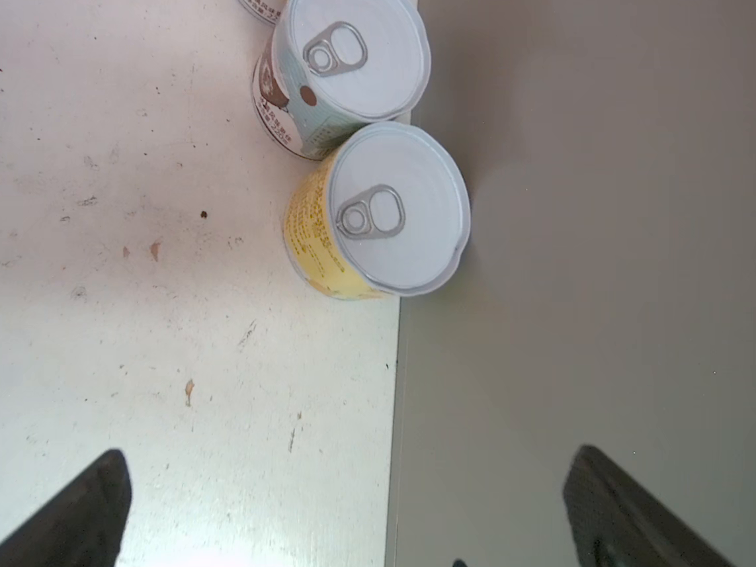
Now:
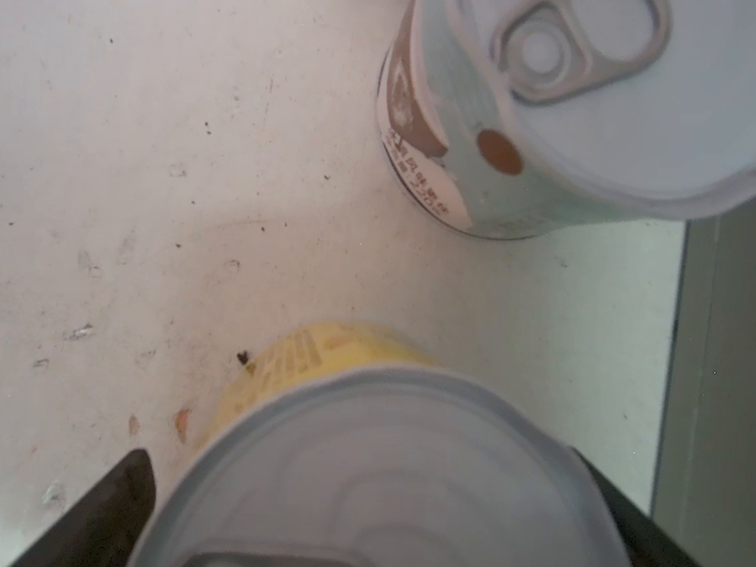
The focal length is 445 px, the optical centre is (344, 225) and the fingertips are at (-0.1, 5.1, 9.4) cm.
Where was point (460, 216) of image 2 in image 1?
[296, 140]
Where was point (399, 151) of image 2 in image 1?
[265, 109]
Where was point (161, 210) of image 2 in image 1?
[133, 134]
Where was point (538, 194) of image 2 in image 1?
[324, 113]
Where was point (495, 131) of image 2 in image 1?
[306, 86]
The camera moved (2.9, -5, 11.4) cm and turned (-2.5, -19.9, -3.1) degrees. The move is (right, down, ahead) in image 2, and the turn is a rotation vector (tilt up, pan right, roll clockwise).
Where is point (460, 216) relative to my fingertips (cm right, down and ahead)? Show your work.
In image 1: (296, 140)
Lens distortion: small, but non-square pixels can throw off triangulation
Depth ≈ 11.4 cm
Right of the camera = (x - centre x) * depth / focal length = (460 - 344) * 11.4 / 445 = 3.0 cm
Down from the camera = (y - centre y) * depth / focal length = (216 - 225) * 11.4 / 445 = -0.2 cm
Offset = (right, down, depth) - fingertips = (3.0, -0.2, 11.4) - (-0.1, 5.1, 9.4) = (3.1, -5.3, 2.0) cm
If I closed now, would that point be between the fingertips? no
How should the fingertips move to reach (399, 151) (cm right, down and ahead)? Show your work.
In image 1: (265, 109)
Lens distortion: small, but non-square pixels can throw off triangulation
Depth ≈ 12.1 cm
Right of the camera = (x - centre x) * depth / focal length = (399 - 344) * 12.1 / 445 = 1.5 cm
Down from the camera = (y - centre y) * depth / focal length = (151 - 225) * 12.1 / 445 = -2.0 cm
Offset = (right, down, depth) - fingertips = (1.5, -2.0, 12.1) - (-0.1, 5.1, 9.4) = (1.6, -7.1, 2.7) cm
If I closed now, would that point be between the fingertips? no
